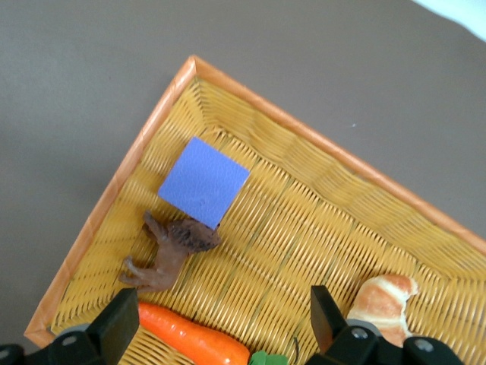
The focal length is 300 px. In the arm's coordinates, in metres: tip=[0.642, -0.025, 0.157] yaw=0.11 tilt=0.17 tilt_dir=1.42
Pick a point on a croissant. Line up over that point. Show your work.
Croissant: at (380, 302)
Where the gripper would land: (227, 246)
Error right in the picture ~ 0.149 m
Error up in the picture ~ -0.051 m
Picture right, in the arm's axes = (cos(yaw), sin(yaw)) = (cos(0.11), sin(0.11)) = (0.994, 0.110)
Picture up, in the arm's axes = (-sin(yaw), cos(yaw)) = (-0.110, 0.994)
Move = error right * picture right + error up * picture up = 0.149 * (0.994, 0.110) + (-0.051) * (-0.110, 0.994) = (0.154, -0.034) m
New position = tip + move = (0.642, -0.025) + (0.154, -0.034) = (0.796, -0.059) m
Distance to move = sqrt(0.154**2 + (-0.034)**2) = 0.158 m
Lined up before moving (within 0.02 m)? 0.158 >= 0.02, so no
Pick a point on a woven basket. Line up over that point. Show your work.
Woven basket: at (316, 217)
Where the gripper would land: (227, 246)
Error right in the picture ~ 0.099 m
Error up in the picture ~ 0.030 m
Picture right, in the arm's axes = (cos(yaw), sin(yaw)) = (cos(0.11), sin(0.11)) = (0.994, 0.110)
Picture up, in the arm's axes = (-sin(yaw), cos(yaw)) = (-0.110, 0.994)
Move = error right * picture right + error up * picture up = 0.099 * (0.994, 0.110) + 0.030 * (-0.110, 0.994) = (0.095, 0.041) m
New position = tip + move = (0.642, -0.025) + (0.095, 0.041) = (0.737, 0.016) m
Distance to move = sqrt(0.095**2 + 0.041**2) = 0.103 m
Lined up before moving (within 0.02 m)? 0.103 >= 0.02, so no
